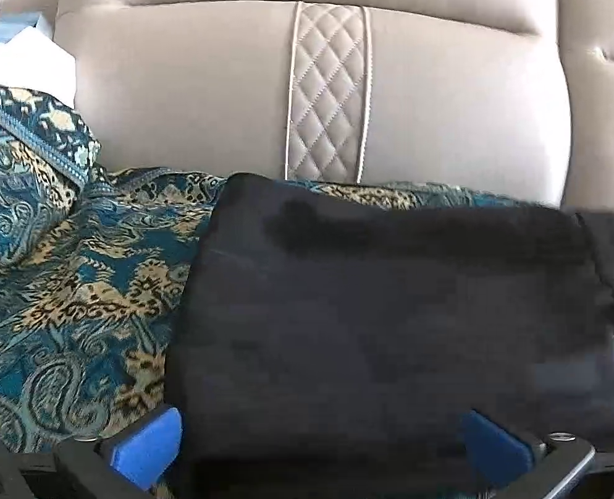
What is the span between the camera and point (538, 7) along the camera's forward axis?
52.5 cm

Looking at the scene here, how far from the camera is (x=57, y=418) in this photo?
0.616ft

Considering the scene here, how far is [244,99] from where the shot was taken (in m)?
0.490

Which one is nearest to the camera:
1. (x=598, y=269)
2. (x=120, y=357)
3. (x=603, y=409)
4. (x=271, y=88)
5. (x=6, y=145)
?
(x=603, y=409)

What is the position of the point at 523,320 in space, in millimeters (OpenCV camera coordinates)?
(125, 39, 243)

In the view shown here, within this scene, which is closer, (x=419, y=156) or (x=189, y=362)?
(x=189, y=362)

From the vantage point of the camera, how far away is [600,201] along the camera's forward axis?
0.547m

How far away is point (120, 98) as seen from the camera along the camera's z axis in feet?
1.608

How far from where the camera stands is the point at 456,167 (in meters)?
0.517

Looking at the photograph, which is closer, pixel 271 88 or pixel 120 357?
pixel 120 357

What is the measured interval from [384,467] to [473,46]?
51.2cm

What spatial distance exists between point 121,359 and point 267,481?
0.108 metres

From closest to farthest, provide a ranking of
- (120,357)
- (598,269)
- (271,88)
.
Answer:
(120,357) → (598,269) → (271,88)

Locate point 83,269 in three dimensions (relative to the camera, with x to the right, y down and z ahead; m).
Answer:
(-0.156, 0.011, 0.295)

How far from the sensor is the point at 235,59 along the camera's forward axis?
0.485 m

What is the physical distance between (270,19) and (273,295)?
1.254ft

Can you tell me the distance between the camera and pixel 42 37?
0.440 metres

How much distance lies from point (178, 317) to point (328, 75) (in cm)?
35.6

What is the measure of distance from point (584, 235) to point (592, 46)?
0.443 m

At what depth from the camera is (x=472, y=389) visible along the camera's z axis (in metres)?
0.201

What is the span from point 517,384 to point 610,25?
0.633 metres

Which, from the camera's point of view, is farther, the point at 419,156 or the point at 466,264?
the point at 419,156

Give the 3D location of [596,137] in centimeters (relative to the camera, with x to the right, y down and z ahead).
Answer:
(39.4, -16.6, 53.3)
